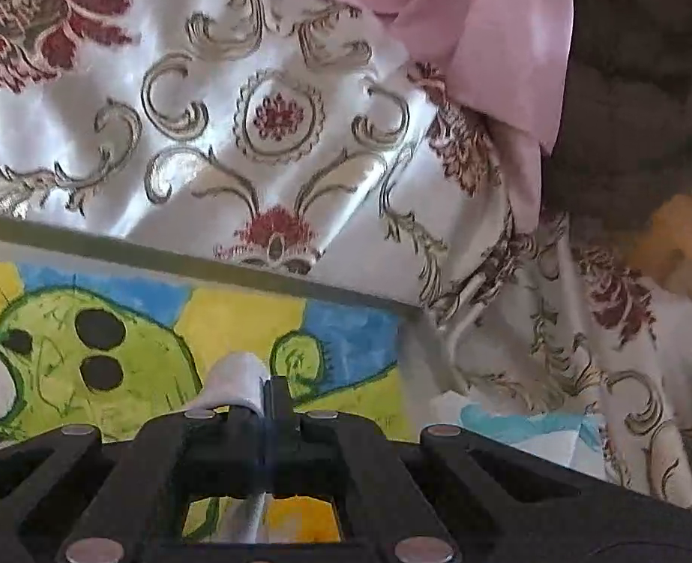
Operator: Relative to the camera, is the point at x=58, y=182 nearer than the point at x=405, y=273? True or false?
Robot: True.
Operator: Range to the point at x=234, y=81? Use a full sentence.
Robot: The range from the camera to the point at x=234, y=81 is 0.360 metres.
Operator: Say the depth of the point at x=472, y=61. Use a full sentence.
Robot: The depth of the point at x=472, y=61 is 0.539 metres.
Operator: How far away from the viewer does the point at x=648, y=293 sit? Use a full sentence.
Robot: Looking through the camera, the point at x=648, y=293 is about 0.503 metres away.
